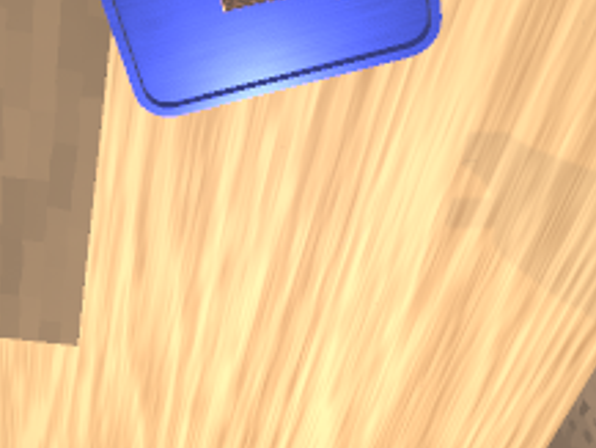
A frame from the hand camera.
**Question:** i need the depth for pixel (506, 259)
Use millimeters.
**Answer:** roughly 507 mm

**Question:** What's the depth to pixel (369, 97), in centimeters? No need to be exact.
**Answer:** roughly 43 cm

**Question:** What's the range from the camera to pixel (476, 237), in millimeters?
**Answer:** roughly 494 mm

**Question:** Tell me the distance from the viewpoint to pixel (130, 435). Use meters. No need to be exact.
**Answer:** roughly 0.57 m

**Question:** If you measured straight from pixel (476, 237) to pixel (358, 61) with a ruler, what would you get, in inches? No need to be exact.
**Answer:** roughly 6 in

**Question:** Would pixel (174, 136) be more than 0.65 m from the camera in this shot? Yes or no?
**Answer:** no

